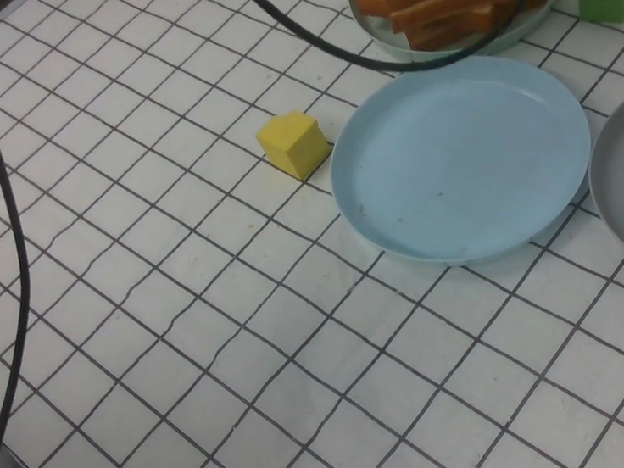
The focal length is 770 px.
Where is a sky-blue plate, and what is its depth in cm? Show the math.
Position in the image: (462, 150)
Edge pixels: (335, 196), (588, 129)
Size in the image = √((588 − 335)² + (196 − 129)²) = 262 px
Actual size ≈ 18.5 cm
Depth = focal length × actual size / size in the image = 770 × 18.5 / 262 = 54.4 cm
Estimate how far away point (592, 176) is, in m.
0.508
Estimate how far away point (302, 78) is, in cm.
65.0
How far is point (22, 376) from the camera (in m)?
0.555
